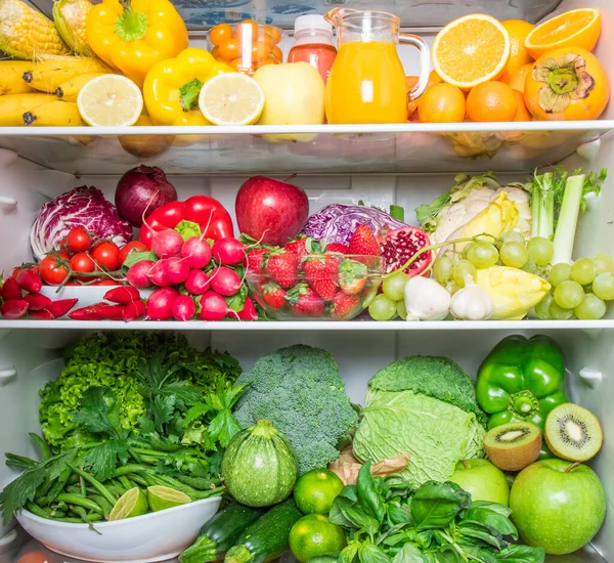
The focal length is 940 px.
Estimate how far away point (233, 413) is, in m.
0.991
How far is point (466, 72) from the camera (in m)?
0.917
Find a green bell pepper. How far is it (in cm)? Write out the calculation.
Pixel: (522, 380)
Edge pixels: (488, 428), (556, 343)
Apparent span = sqrt((556 - 488)^2 + (428 - 343)^2) = 109 px
Real span ≈ 11.4 cm
Distance = focal length * real span / apparent span = 940 * 11.4 / 109 = 98.3 cm
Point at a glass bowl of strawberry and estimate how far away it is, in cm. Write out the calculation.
Pixel: (313, 284)
Edge pixels: (248, 283), (379, 285)
Apparent span = sqrt((379 - 248)^2 + (285 - 283)^2) = 131 px
Real span ≈ 12.4 cm
Distance = focal length * real span / apparent span = 940 * 12.4 / 131 = 89.0 cm
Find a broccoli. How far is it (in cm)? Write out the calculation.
Pixel: (299, 401)
Edge pixels: (261, 357), (338, 457)
Apparent span = sqrt((338 - 261)^2 + (457 - 357)^2) = 126 px
Real span ≈ 13.0 cm
Distance = focal length * real span / apparent span = 940 * 13.0 / 126 = 97.0 cm
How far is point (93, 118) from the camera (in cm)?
89.8
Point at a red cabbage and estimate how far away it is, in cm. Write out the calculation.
Pixel: (346, 222)
Edge pixels: (303, 227), (404, 223)
Apparent span = sqrt((404 - 303)^2 + (227 - 223)^2) = 101 px
Real span ≈ 11.0 cm
Distance = focal length * real span / apparent span = 940 * 11.0 / 101 = 102.4 cm
